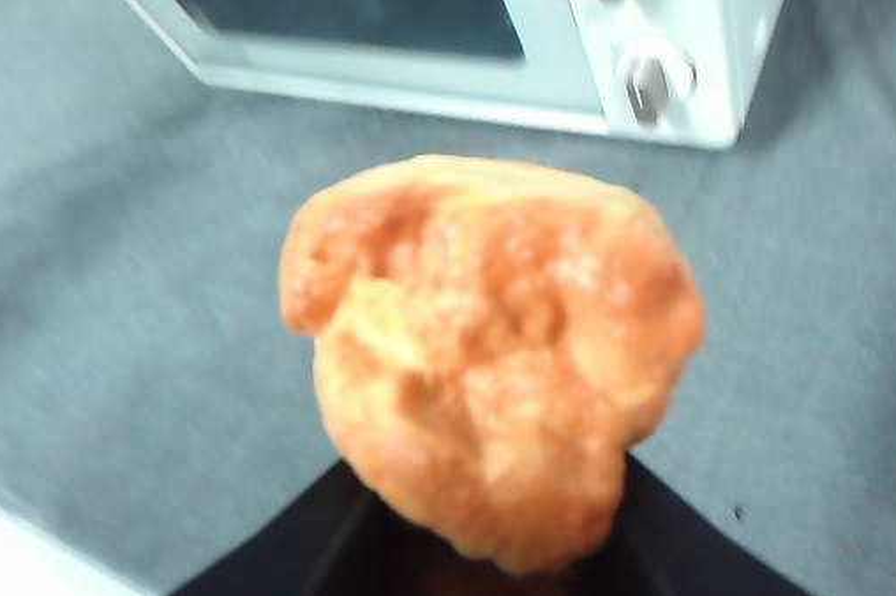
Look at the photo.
[INFO] the golden-brown bread measured width: 5 centimetres
[INFO] measured depth of the oven: 39 centimetres
[INFO] spatial distance the oven at (434, 4) to the golden-brown bread at (496, 350): 33 centimetres
